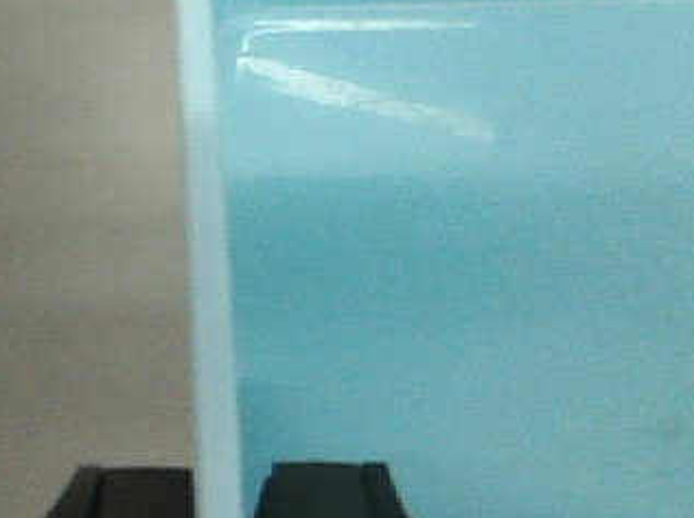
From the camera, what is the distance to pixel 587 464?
0.713 ft

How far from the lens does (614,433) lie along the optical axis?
0.220 m

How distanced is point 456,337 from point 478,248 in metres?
0.027

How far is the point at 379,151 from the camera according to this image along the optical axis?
0.928 feet

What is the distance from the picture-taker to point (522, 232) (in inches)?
10.03

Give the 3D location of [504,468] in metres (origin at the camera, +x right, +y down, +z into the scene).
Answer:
(0.030, 0.041, 0.219)

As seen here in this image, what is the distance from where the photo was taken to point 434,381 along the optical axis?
230mm

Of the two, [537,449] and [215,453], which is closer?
[215,453]

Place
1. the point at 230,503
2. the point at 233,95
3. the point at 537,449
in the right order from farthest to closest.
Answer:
the point at 233,95 > the point at 537,449 > the point at 230,503

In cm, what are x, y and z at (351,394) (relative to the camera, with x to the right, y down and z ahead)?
(0.1, 2.8, 22.9)

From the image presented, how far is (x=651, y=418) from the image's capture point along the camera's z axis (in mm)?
221

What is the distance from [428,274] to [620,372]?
0.046m

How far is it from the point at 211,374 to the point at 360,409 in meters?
0.125

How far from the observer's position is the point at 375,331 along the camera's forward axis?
24.2 cm

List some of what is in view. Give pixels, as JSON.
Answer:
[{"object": "pale blue bin", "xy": [563, 298]}]

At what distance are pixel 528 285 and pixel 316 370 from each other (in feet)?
0.164

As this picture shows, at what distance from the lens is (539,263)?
0.248m

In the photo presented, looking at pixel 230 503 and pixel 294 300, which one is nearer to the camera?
pixel 230 503
